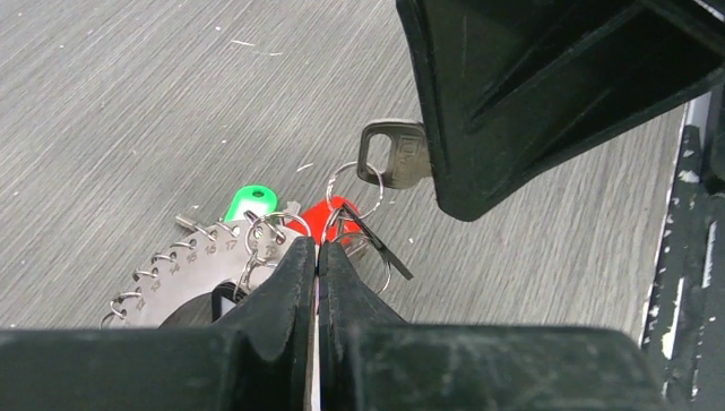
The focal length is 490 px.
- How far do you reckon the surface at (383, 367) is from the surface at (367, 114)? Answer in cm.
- ~26.1 centimetres
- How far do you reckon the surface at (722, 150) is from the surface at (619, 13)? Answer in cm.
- ~22.2 centimetres
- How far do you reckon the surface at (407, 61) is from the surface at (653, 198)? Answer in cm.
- ~15.7 centimetres
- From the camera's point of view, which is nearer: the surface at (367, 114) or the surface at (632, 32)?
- the surface at (632, 32)
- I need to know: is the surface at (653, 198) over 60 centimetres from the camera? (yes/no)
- no
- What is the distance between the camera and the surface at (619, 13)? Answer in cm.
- ~9.2 centimetres
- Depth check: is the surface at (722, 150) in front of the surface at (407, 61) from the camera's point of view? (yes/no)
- yes
